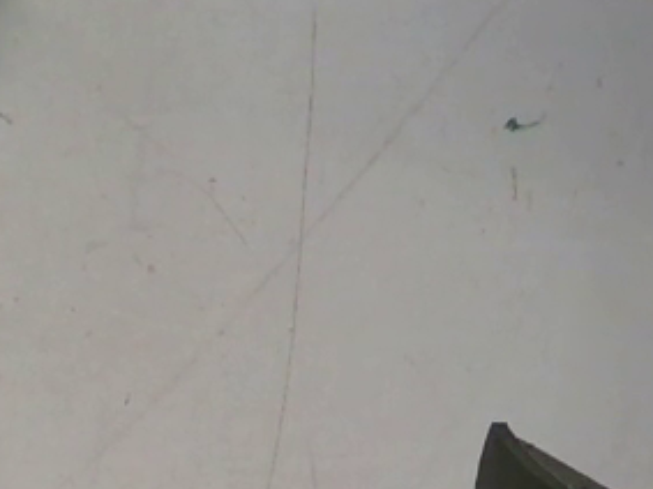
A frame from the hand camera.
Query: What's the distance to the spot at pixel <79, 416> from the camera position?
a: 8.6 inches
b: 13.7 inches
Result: b
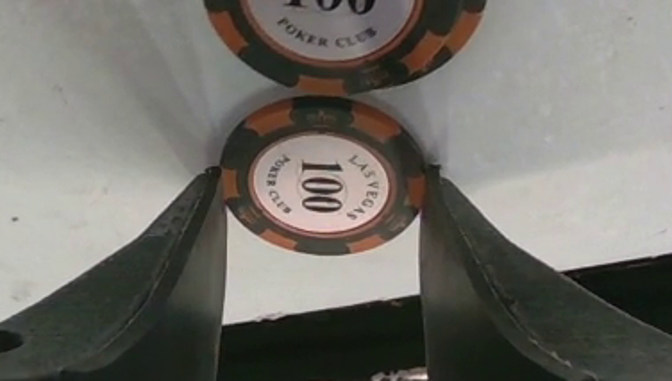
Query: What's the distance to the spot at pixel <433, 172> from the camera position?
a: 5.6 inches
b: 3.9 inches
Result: a
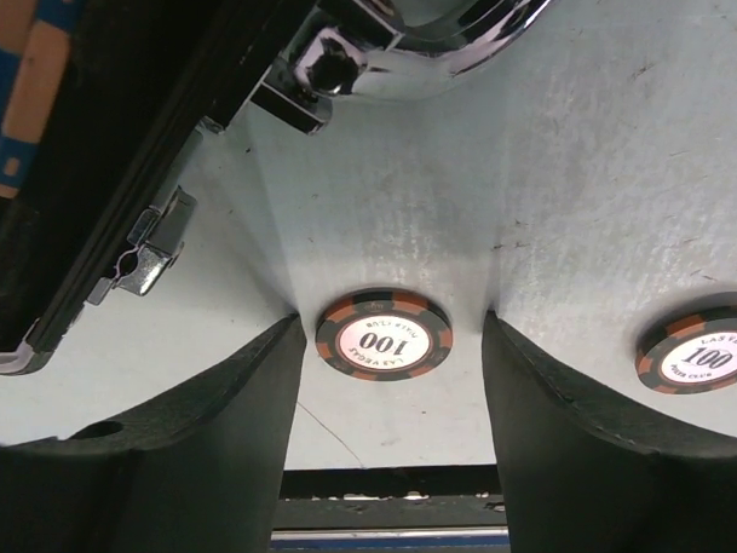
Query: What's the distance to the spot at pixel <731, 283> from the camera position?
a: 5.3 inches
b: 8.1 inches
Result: a
